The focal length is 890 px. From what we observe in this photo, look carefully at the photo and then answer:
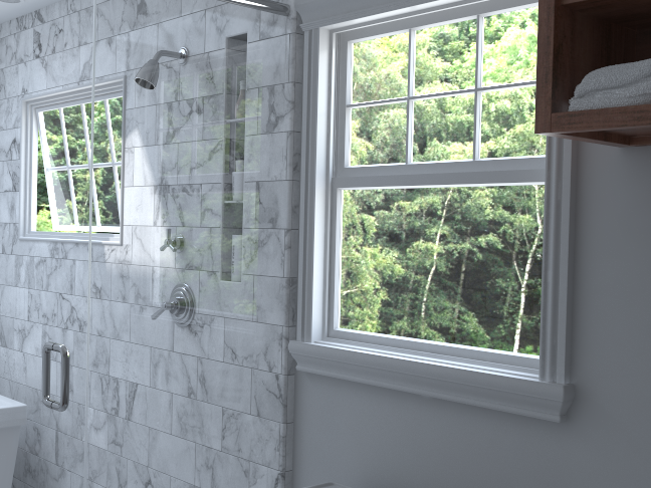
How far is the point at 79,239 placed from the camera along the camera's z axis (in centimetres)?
607

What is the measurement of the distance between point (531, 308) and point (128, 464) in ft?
32.2

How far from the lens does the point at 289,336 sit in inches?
117

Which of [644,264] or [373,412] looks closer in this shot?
[644,264]

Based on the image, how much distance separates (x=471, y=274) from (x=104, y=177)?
9.03 meters

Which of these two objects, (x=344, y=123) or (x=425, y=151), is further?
(x=425, y=151)

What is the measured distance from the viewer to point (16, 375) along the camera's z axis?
588 centimetres

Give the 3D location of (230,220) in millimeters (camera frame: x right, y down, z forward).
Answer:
(-653, -162, 6092)

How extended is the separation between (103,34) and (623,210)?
5.42m

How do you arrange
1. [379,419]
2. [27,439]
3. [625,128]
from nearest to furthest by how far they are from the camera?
[625,128] → [379,419] → [27,439]

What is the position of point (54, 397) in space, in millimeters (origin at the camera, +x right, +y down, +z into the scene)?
(-1741, 986, 5644)

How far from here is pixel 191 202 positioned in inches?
239

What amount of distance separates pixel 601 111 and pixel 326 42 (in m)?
1.29

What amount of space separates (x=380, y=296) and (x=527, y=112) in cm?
386

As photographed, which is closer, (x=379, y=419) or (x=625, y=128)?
(x=625, y=128)

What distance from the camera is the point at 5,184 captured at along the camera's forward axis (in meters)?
6.53

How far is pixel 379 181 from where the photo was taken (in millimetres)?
2765

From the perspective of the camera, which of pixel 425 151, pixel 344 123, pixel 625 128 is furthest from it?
pixel 425 151

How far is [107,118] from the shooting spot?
6.56m

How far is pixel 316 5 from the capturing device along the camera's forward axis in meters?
2.86

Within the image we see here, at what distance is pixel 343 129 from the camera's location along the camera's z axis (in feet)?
9.59

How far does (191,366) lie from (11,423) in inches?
44.6

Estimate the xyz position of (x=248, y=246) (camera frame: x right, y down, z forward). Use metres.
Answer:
(-0.52, 0.02, 5.97)
